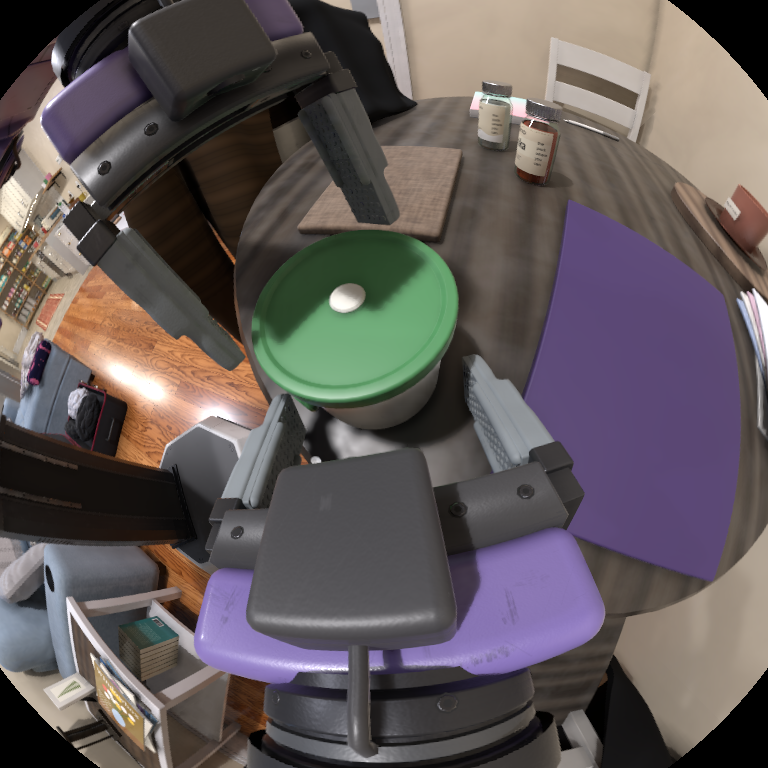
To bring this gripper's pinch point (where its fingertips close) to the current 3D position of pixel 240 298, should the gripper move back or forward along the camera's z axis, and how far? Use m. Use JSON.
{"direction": "forward", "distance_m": 0.076}

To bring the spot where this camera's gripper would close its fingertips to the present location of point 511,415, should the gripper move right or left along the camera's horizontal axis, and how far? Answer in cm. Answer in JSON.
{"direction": "right", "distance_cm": 5.1}

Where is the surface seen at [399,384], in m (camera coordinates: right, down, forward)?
(0.005, 0.000, 0.102)

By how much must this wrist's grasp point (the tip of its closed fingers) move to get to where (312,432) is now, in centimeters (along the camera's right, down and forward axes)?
(-4.3, 2.4, 2.0)

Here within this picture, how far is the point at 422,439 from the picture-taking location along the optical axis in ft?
0.550

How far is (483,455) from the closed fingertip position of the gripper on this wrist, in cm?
7.1

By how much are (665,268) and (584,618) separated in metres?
0.329

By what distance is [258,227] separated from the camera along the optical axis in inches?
10.87

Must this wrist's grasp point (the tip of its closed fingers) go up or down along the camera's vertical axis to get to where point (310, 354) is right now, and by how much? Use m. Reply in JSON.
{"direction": "up", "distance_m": 0.018}

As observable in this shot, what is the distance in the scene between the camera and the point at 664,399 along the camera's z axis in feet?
0.448

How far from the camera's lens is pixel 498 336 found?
0.185 meters

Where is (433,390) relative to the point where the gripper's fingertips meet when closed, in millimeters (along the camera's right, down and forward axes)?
(33, -3, 16)

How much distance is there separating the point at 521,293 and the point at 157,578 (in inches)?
58.14

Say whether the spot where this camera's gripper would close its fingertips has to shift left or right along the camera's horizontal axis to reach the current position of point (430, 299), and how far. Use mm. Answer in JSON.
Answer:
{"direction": "right", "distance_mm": 22}

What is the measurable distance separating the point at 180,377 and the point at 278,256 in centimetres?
127.1

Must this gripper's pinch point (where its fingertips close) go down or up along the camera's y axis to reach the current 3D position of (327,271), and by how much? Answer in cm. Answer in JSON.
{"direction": "up", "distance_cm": 6.1}

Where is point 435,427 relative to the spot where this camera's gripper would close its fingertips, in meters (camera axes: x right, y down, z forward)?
(0.034, 0.019, 0.011)

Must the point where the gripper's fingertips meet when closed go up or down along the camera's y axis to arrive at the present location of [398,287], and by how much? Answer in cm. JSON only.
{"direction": "up", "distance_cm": 4.8}

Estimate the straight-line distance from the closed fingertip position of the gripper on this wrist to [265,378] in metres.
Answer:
0.093

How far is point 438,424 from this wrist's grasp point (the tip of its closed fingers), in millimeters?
41
